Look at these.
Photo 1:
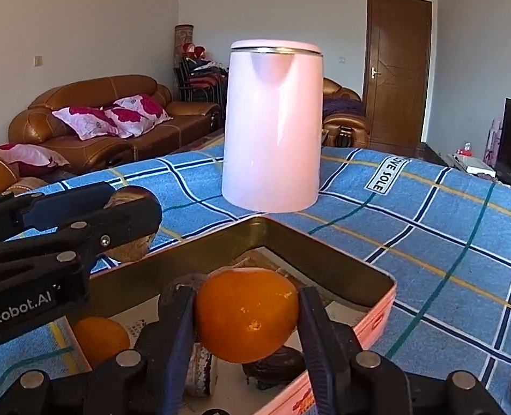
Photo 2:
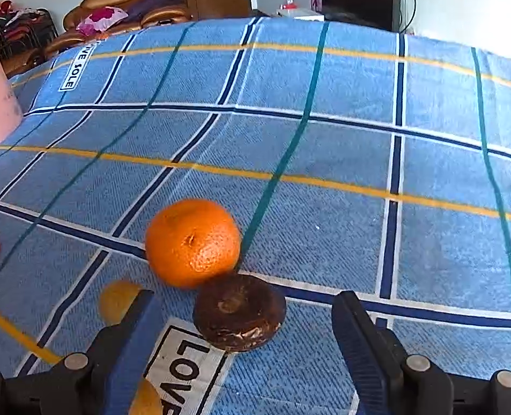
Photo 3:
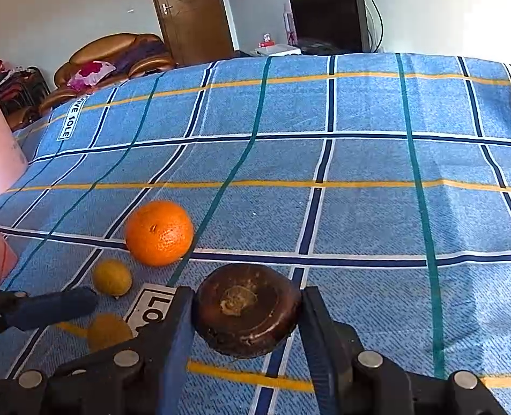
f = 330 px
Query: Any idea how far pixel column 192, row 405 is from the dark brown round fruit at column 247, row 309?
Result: The distance is about 7.1 cm.
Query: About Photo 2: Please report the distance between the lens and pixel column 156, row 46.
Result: 33.2 cm from the camera.
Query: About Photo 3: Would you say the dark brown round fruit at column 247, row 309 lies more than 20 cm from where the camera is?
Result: No.
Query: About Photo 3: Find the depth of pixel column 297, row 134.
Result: The camera is 31.7 cm from pixel column 297, row 134.
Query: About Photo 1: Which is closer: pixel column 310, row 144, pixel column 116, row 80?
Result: Should be pixel column 310, row 144.
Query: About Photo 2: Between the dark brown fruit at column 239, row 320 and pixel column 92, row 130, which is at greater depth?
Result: Pixel column 92, row 130 lies farther out.
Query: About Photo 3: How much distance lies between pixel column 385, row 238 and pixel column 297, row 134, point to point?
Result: That's roughly 15.8 cm.
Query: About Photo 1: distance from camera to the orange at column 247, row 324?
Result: That's 10.1 cm.
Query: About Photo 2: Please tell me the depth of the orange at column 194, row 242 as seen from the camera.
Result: It's 14.2 cm away.
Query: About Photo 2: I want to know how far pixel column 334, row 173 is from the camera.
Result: Pixel column 334, row 173 sits about 21.3 cm away.
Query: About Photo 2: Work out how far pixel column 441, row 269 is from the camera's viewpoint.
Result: I'd estimate 15.1 cm.
